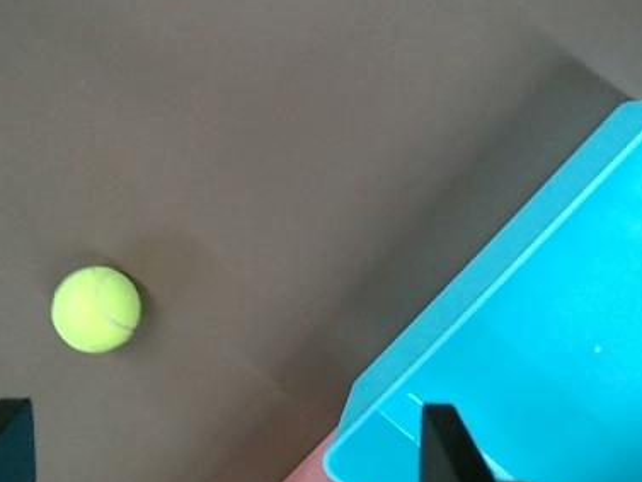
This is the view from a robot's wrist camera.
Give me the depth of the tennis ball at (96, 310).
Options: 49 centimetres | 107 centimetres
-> 49 centimetres
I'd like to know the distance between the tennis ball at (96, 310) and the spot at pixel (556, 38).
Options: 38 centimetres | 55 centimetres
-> 38 centimetres
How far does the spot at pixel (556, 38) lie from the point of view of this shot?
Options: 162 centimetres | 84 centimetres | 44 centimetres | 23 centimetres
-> 44 centimetres
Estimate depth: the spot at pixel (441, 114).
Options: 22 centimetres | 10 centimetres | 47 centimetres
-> 47 centimetres
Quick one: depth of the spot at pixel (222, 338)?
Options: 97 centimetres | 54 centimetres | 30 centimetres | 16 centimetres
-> 54 centimetres
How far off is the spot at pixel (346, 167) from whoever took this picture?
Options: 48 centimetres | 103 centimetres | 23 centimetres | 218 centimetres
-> 48 centimetres
